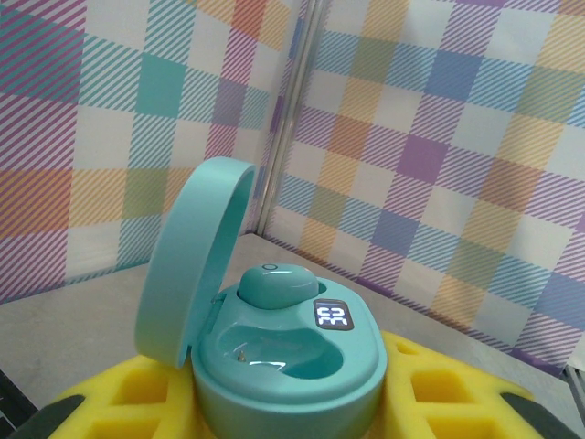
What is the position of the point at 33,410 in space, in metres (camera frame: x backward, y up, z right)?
(-0.288, -0.153, -0.206)

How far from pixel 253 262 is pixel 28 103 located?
0.473 meters

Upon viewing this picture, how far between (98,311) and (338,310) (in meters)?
0.490

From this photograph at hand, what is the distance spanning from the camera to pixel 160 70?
21.86 inches

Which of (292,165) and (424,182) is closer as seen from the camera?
(424,182)

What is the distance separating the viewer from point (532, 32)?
0.659m

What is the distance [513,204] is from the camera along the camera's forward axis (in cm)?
70.8

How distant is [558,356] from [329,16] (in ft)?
2.862

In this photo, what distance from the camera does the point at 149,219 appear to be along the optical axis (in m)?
0.644

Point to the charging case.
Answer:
(292, 375)

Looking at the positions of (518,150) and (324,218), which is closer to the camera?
(518,150)

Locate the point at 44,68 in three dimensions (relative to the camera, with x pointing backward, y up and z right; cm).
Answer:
(-41.9, 18.0, -28.7)

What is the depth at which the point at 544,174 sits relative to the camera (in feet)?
2.226

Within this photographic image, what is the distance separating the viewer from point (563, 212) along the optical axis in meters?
0.671

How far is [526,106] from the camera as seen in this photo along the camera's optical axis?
0.678 m

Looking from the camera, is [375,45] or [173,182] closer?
[173,182]

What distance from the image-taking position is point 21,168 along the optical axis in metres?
0.435

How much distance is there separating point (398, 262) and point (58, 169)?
687 millimetres
